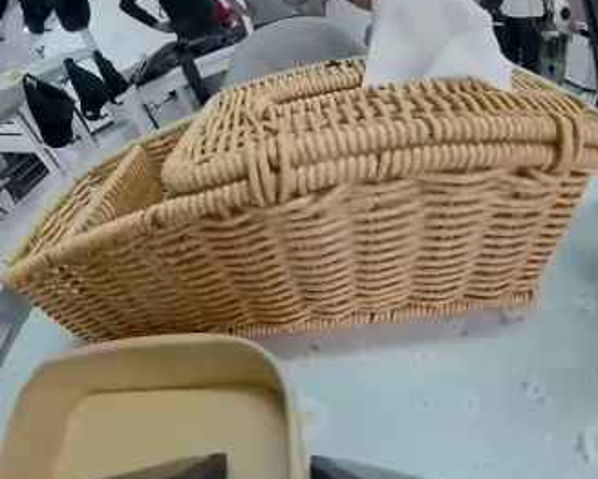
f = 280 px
the wicker basket at x=317, y=205 depth from viewpoint	101 mm
the point at x=350, y=393 z-depth	120 mm
the point at x=238, y=328 depth from viewpoint	145 mm
nearest to cam (the container at x=145, y=443|the point at x=165, y=97)	the container at x=145, y=443
distance from camera to the point at x=214, y=101	164 mm
